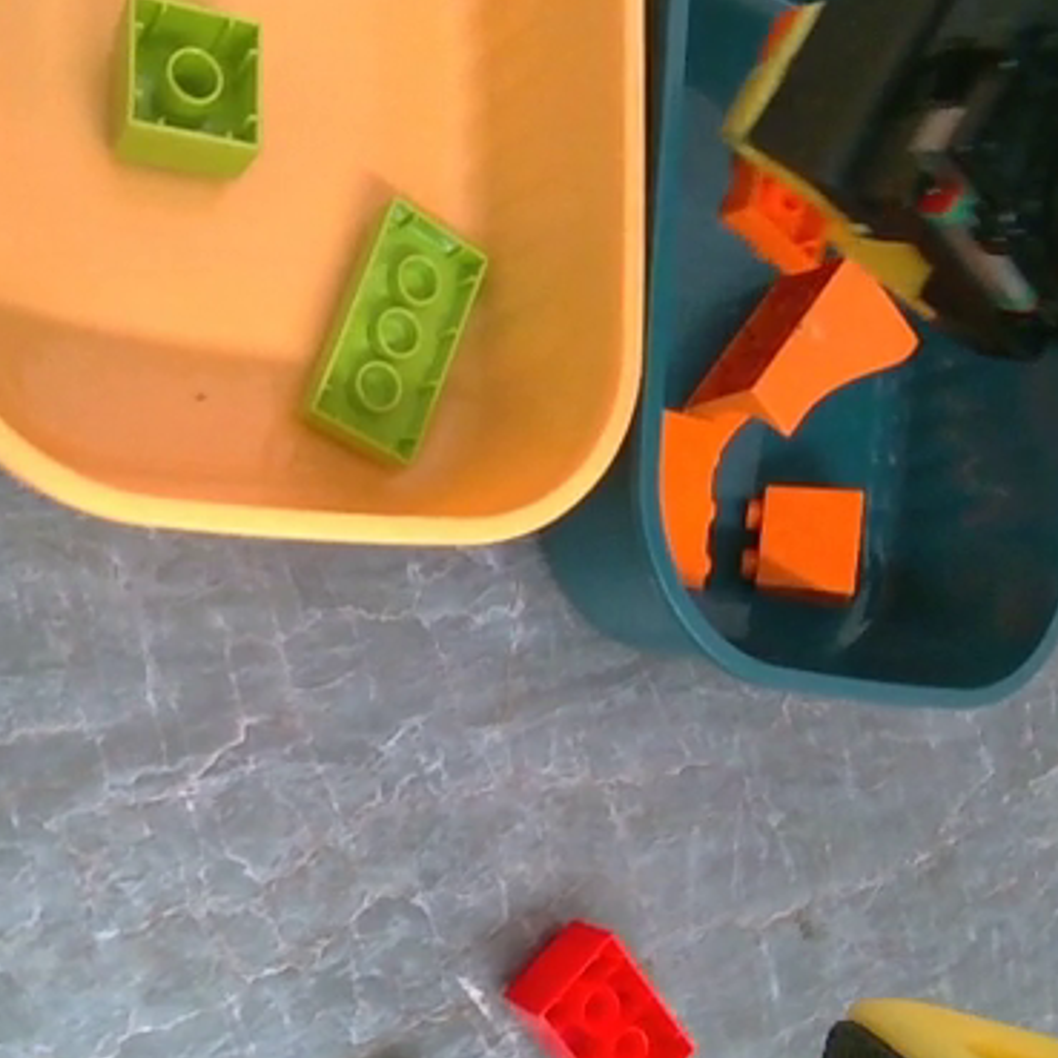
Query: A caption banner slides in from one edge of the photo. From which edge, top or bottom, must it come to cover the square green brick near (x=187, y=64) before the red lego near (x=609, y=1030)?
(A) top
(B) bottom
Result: (A)
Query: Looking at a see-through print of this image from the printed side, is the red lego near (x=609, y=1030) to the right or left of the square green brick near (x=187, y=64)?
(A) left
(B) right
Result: (B)
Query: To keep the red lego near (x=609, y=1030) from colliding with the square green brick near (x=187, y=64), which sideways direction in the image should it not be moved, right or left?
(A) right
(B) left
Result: (B)
